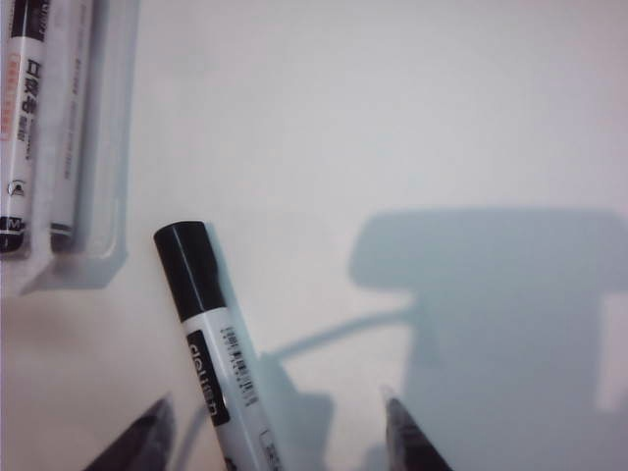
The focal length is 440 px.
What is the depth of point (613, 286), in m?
0.126
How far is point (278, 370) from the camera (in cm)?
14.1
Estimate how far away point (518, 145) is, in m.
0.138
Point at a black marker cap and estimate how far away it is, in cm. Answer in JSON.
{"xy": [183, 247], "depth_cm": 14.1}
